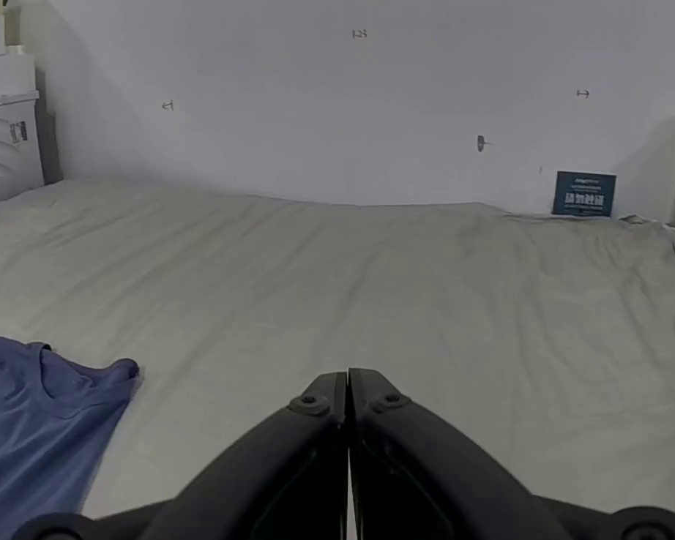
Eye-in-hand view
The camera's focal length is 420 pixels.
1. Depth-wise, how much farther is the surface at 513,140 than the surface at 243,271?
25.3 cm
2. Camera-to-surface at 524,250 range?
79.3 cm
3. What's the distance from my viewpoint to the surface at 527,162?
100.4 cm
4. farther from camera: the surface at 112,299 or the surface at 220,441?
the surface at 112,299
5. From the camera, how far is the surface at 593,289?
62.8 cm
